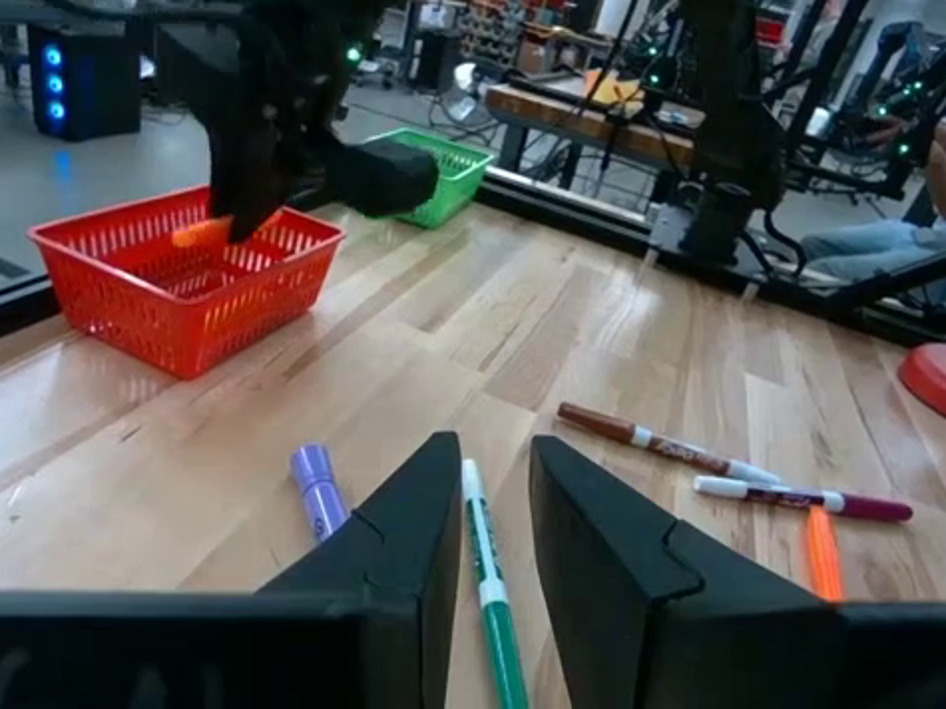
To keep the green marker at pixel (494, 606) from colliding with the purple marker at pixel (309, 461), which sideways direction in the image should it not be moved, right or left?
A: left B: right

A: left

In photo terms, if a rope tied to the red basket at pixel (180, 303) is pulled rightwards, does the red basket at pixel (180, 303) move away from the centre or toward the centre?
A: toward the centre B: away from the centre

A: toward the centre

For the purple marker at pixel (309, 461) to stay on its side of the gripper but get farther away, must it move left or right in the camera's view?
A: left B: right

A: left

